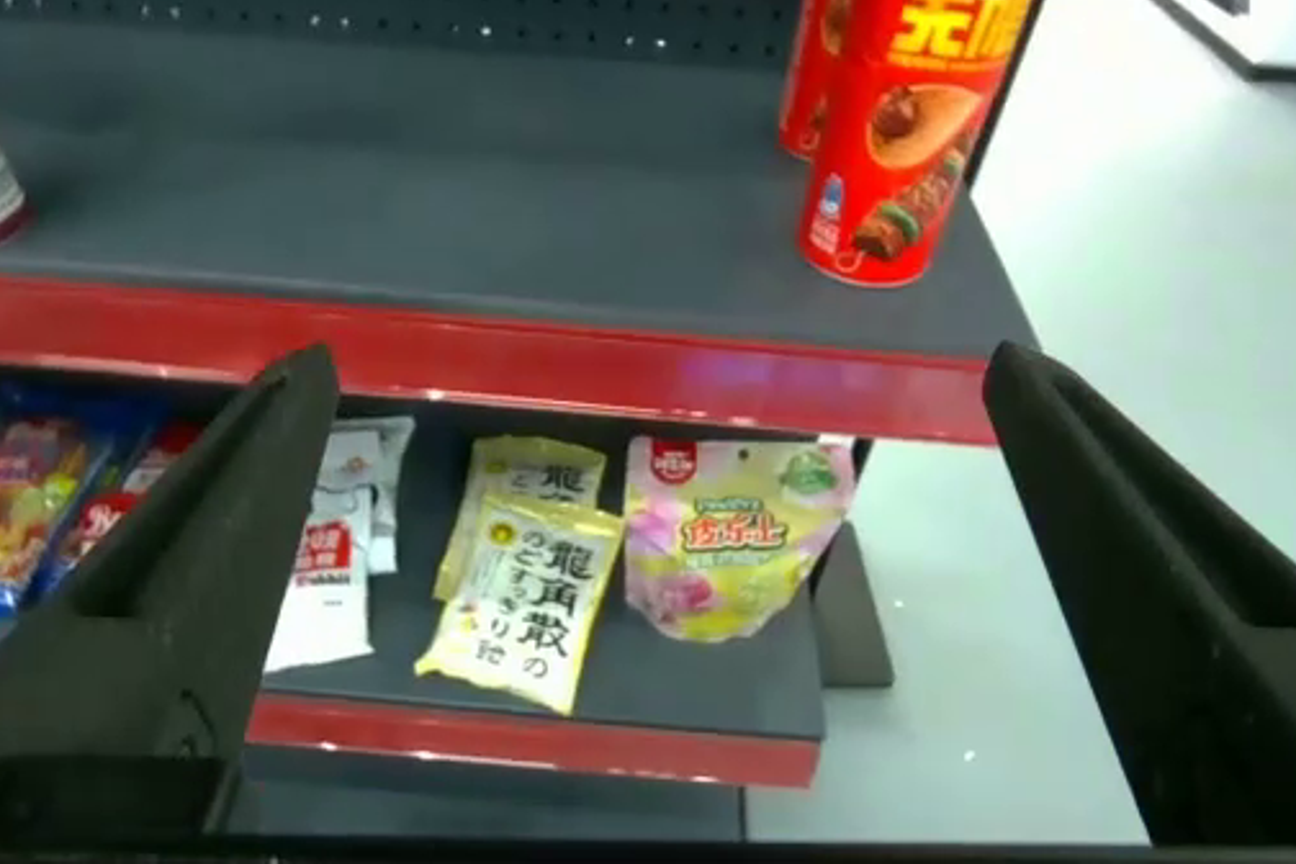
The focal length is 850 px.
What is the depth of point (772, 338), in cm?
38.2
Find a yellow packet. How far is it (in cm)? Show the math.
Location: (518, 621)
Edge pixels: (493, 688), (547, 503)
Apparent span = sqrt((547 - 493)^2 + (688 - 503)^2) = 193 px
Physical span: about 18.3 cm
Distance from the camera = focal length * physical span / apparent span = 850 * 18.3 / 193 = 80.6 cm
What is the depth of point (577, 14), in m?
0.581
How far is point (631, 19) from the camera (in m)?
0.579
